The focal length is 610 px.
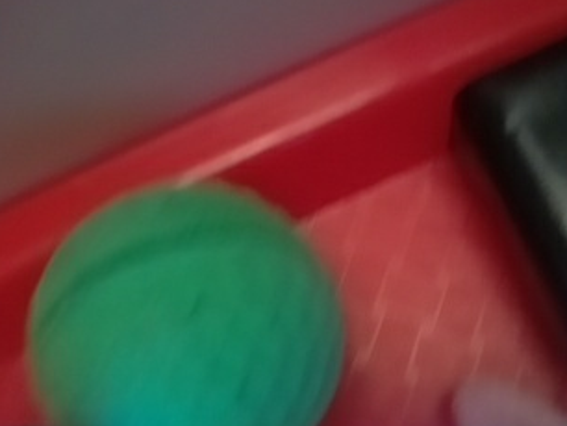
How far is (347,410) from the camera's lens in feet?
0.317

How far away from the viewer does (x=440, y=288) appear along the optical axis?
101 millimetres

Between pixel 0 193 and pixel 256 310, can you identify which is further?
pixel 0 193

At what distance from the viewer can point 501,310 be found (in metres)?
0.098

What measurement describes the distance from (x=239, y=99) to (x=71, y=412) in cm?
5.4

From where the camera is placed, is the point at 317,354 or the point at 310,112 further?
the point at 310,112

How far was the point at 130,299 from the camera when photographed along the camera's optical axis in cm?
7.1

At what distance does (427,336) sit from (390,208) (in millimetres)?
23

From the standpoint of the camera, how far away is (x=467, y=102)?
9.0 centimetres

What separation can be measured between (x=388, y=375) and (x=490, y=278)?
2.3cm

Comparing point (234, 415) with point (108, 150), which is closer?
point (234, 415)

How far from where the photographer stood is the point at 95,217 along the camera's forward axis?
8.1 centimetres

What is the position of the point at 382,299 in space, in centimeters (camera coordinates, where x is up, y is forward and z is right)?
(-1.4, 10.2, 1.7)

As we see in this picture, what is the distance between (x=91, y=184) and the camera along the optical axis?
98mm

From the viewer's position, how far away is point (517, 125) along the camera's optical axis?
85 mm

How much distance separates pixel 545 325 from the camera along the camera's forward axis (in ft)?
0.316

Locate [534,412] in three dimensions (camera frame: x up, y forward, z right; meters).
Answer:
(-0.028, 0.084, 0.036)

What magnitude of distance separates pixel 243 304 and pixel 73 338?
21mm

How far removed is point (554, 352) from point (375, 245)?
0.034m

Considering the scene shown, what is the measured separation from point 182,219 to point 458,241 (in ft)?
0.165

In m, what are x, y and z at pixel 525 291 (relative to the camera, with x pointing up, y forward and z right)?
(-0.013, 0.099, 0.040)
